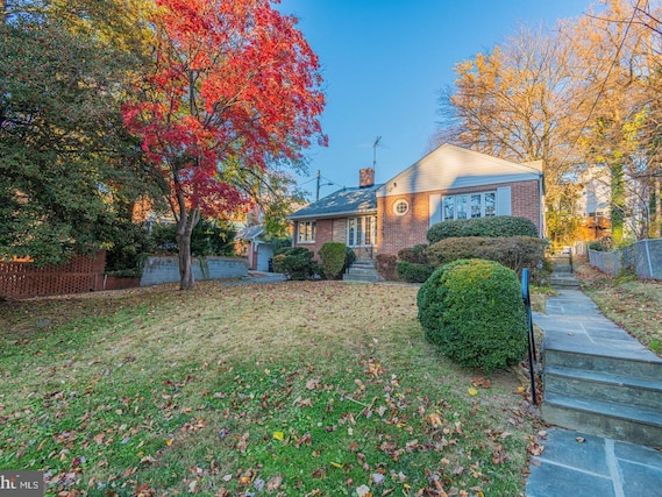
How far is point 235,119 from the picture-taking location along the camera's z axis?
8598mm

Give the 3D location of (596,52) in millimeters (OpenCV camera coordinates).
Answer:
(12698, -9351, 14897)

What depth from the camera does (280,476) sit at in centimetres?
259

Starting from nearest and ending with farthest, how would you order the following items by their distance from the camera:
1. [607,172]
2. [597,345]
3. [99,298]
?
[597,345]
[99,298]
[607,172]

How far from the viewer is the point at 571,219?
23.1 metres

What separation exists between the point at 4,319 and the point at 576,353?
10.6m

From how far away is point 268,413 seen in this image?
11.1 feet

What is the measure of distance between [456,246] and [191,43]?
915 centimetres

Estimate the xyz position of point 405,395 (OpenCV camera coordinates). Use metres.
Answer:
(0.82, 1.61, 3.45)

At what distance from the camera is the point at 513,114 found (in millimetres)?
20292

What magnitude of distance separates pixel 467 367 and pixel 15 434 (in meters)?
5.09

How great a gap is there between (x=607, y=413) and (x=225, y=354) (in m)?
4.51

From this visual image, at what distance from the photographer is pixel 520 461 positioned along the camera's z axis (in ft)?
8.65

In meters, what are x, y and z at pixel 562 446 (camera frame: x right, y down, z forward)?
(2.10, 1.79, 2.83)

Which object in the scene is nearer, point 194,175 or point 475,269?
point 475,269

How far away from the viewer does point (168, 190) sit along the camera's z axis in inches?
354

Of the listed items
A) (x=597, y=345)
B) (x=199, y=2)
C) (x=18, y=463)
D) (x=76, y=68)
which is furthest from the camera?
(x=199, y=2)

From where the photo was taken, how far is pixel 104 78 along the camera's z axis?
639 cm

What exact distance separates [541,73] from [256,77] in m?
19.6

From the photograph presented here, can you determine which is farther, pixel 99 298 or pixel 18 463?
pixel 99 298

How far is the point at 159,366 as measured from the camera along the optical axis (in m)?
4.51

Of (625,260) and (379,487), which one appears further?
(625,260)

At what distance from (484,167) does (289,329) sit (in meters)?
11.8
